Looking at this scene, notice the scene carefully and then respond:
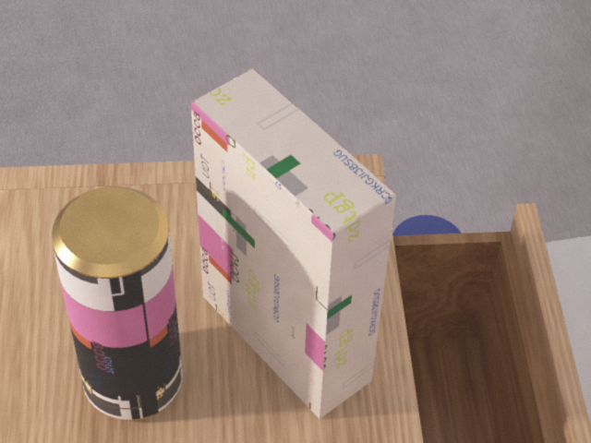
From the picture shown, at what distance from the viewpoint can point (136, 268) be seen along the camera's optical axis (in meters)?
0.545

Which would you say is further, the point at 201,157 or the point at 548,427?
the point at 548,427

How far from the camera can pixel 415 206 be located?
2055 millimetres

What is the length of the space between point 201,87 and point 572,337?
125.6cm

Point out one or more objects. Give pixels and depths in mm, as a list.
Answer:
- can [120,300]: 557 mm

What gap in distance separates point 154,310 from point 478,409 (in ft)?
1.085

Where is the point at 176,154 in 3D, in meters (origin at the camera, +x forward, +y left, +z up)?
(2.117, 0.205, 0.115)

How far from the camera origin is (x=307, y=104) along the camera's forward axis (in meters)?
2.199

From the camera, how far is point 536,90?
2234 millimetres

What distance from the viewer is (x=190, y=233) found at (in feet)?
2.379

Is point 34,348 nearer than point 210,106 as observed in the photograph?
No

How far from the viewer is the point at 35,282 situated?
70.0 centimetres

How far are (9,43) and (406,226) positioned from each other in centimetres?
143.9

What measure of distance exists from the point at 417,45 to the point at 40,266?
5.504ft

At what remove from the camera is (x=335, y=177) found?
21.48 inches

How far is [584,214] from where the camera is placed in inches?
80.77

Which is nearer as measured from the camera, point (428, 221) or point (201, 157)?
point (201, 157)

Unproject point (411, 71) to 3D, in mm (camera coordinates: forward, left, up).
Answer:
(2259, -213, 276)
